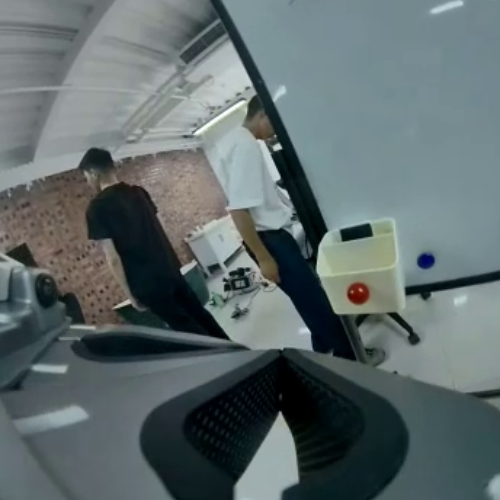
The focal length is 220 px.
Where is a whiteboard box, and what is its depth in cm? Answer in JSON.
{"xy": [368, 262], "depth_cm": 34.5}
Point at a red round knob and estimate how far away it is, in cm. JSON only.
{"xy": [358, 292], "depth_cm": 29.0}
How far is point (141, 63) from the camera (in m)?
1.41
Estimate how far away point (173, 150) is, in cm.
301.1
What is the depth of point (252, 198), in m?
0.81
